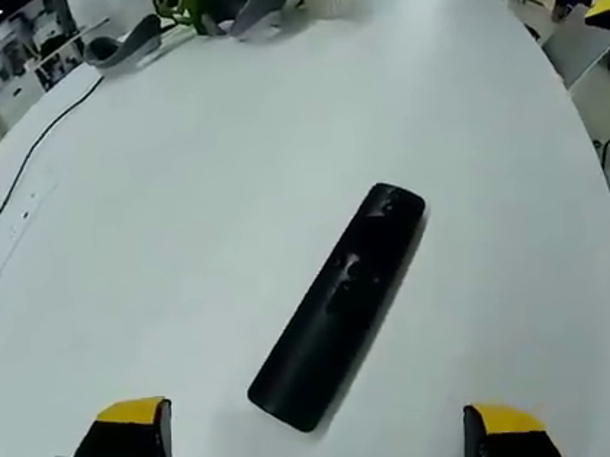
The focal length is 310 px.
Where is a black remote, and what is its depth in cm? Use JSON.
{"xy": [295, 386], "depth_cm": 13.3}
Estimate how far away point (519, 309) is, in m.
0.15
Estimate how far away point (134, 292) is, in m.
0.18
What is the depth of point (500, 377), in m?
0.14
